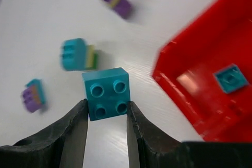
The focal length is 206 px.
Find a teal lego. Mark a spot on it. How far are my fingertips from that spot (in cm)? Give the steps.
Where the fingertips would meet: pixel (107, 105), depth: about 14.9 cm
Teal lego: pixel (230, 78), depth: about 28.7 cm
Forward = object depth - fingertip depth = 28.7 - 14.9 = 13.8 cm
Right of the fingertips: about 16.9 cm
Down from the fingertips: about -2.0 cm
Straight-line distance = sqrt(forward^2 + right^2 + down^2) = sqrt(13.8^2 + 16.9^2 + (-2.0)^2) = 21.9 cm
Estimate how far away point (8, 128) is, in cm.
54.0
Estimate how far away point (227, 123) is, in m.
0.229
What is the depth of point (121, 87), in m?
0.149
